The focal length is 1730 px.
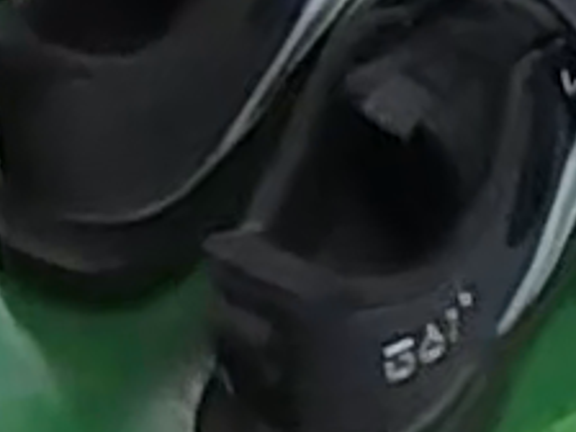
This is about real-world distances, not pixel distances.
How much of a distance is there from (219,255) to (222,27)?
0.374ft

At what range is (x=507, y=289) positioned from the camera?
497mm

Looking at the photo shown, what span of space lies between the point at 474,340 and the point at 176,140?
117 millimetres

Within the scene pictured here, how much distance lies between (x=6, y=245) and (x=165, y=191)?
0.054m

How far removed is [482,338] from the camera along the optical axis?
1.643 feet

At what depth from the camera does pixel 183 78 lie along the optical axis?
1.752 ft

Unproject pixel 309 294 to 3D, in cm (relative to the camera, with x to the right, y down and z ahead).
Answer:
(0.6, 2.0, 44.1)

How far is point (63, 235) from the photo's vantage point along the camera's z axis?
1.828 ft

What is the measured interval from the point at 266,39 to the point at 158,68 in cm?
4.3

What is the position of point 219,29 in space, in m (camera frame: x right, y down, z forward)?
(-0.021, -0.058, 0.538)

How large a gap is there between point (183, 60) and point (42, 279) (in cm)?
8.8

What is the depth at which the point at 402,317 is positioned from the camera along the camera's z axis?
0.470 meters

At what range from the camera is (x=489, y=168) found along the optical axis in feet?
1.572

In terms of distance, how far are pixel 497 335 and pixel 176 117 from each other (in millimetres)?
122

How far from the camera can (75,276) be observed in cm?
56.3

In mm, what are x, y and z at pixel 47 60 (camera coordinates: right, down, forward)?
(-68, -45, 505)

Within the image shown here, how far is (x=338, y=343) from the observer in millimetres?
457

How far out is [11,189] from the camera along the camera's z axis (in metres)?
0.557
